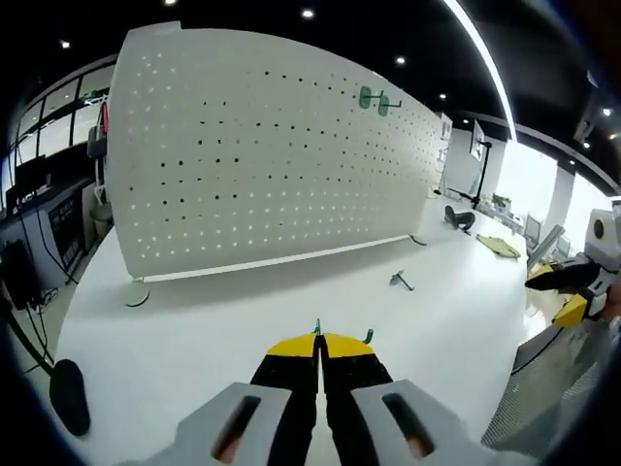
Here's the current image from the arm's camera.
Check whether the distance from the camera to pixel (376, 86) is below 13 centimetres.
no
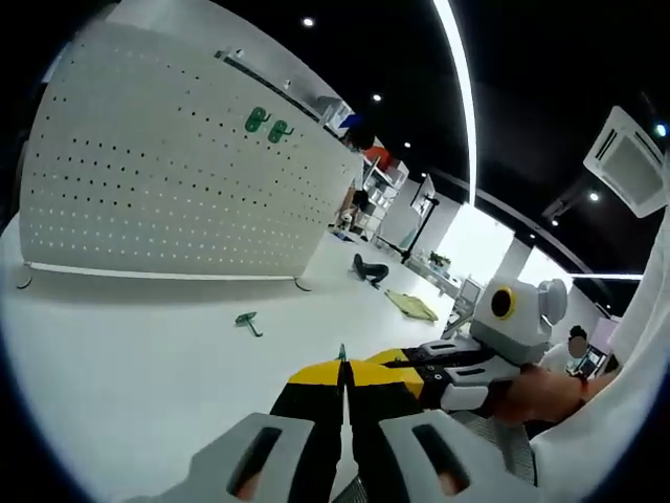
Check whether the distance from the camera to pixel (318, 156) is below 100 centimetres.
yes
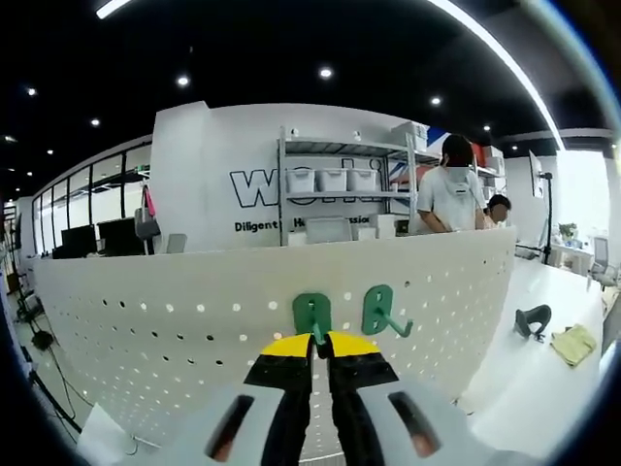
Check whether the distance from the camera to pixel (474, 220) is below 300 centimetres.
yes
